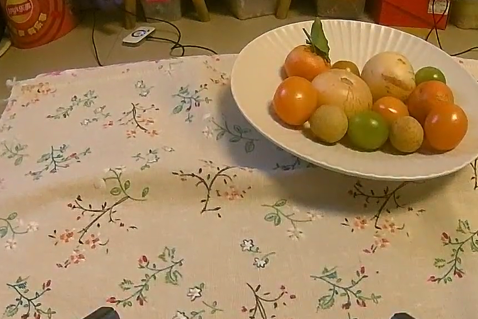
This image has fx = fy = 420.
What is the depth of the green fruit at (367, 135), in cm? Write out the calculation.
Physical span ~ 2.9 cm
Endpoints: (367, 110), (367, 150)
Span in pixels = 150 - 110 = 40 px
Distance from the camera = focal length * physical span / span in pixels = 420 * 2.9 / 40 = 30.4 cm
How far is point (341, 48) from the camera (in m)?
0.362
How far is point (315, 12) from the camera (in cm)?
112.4
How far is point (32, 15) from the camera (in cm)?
102.8
